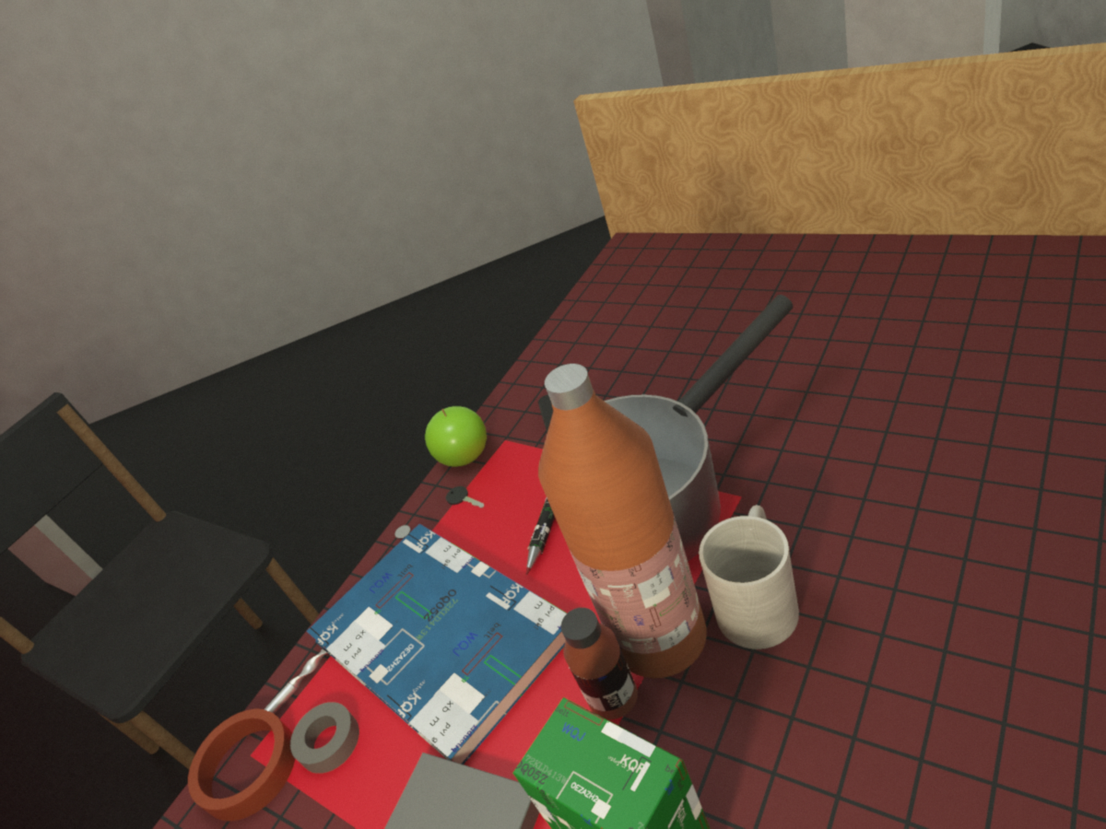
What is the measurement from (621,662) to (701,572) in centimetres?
15.3

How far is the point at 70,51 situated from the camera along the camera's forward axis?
2625 millimetres

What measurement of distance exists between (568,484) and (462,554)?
1.072 ft

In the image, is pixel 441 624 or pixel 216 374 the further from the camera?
pixel 216 374

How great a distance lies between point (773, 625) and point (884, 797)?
0.486ft

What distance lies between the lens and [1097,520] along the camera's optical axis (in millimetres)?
696

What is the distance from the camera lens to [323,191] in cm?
308.9

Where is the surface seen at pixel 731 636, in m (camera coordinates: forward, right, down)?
(0.706, 0.157, 0.196)

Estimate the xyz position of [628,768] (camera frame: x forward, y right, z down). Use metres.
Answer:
(0.499, 0.047, 0.221)

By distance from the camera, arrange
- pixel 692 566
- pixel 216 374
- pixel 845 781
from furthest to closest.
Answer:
pixel 216 374 → pixel 692 566 → pixel 845 781

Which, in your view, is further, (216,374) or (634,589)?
(216,374)

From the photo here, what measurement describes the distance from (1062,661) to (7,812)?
7.772 ft

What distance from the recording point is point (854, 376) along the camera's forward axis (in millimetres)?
914

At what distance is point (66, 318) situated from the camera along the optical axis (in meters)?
3.116

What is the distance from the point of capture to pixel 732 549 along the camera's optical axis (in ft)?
2.352

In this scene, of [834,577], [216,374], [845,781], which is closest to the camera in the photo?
[845,781]

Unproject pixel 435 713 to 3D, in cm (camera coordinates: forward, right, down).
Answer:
(72.0, -10.5, 26.8)

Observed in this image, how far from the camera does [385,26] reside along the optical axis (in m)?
2.818

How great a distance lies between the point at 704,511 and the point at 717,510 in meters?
0.039

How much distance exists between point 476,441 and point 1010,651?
0.581 m

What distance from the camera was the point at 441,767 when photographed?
675 millimetres

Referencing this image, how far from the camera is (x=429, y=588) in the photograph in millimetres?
833
